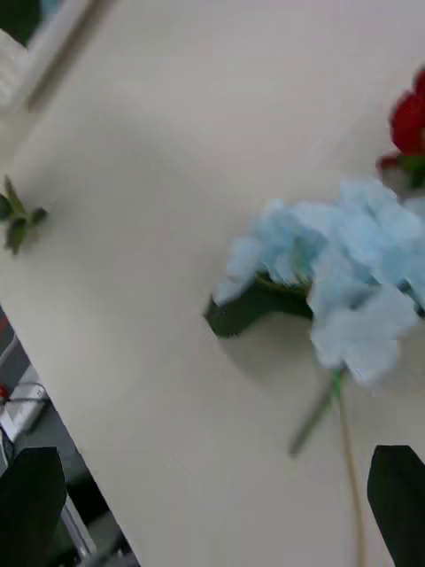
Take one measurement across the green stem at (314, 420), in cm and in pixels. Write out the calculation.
Physical size ≈ 8.2 cm
Edge pixels: (293, 455), (344, 371)
Size in pixels = √((344 − 293)² + (455 − 371)²) = 98 px
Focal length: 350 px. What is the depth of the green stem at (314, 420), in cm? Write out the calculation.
Distance = focal length × physical size ÷ size in pixels = 350 × 8.2 ÷ 98 = 29.3 cm
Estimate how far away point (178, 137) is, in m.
0.389
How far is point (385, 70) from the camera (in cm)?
29.7
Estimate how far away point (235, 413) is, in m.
0.313
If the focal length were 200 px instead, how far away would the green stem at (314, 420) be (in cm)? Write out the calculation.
Distance = focal length × physical size ÷ size in pixels = 200 × 8.2 ÷ 98 = 16.7 cm
